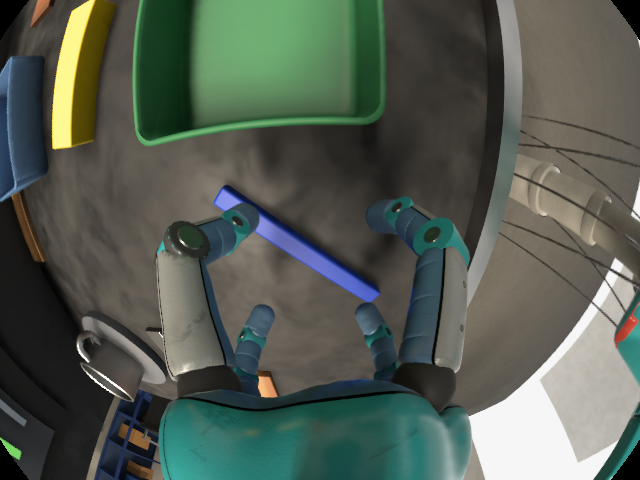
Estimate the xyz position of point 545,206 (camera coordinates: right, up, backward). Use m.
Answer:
(0.558, 0.083, -0.360)

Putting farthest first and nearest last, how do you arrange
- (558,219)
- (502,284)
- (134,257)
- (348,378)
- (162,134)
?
(502,284) > (558,219) > (348,378) > (134,257) > (162,134)

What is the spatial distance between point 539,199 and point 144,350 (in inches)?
33.17

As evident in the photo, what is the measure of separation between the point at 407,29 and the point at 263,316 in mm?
201

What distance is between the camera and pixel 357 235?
0.157 metres

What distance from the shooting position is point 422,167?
0.442 feet

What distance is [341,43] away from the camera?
94mm

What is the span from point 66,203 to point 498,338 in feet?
10.762

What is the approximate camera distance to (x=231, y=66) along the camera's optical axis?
0.097m

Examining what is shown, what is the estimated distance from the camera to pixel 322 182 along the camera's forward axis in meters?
0.138

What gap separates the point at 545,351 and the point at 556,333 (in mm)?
800

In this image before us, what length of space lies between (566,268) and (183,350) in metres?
3.341

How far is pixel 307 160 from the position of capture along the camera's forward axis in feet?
0.431

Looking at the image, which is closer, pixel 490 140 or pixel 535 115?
pixel 490 140

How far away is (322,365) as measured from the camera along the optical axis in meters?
0.238

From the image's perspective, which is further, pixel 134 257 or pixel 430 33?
pixel 134 257

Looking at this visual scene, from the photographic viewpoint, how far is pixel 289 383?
0.261 metres

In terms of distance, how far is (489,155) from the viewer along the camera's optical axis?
0.395ft

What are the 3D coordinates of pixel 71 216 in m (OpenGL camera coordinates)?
(-0.260, 0.025, -0.133)

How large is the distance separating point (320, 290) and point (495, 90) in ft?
0.664

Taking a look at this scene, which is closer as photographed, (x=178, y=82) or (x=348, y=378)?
(x=178, y=82)

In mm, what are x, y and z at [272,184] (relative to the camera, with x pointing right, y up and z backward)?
(-30, 35, -138)

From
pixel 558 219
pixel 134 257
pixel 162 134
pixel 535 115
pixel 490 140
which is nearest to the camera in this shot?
pixel 162 134
